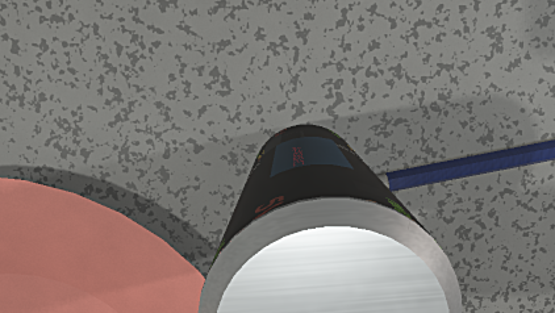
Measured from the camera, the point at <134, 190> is twenty-one centimetres away.
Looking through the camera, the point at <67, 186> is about twenty-one centimetres away.
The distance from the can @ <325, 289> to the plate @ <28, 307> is twenty-one centimetres.
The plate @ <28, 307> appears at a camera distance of twenty-two centimetres.
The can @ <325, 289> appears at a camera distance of seven centimetres.
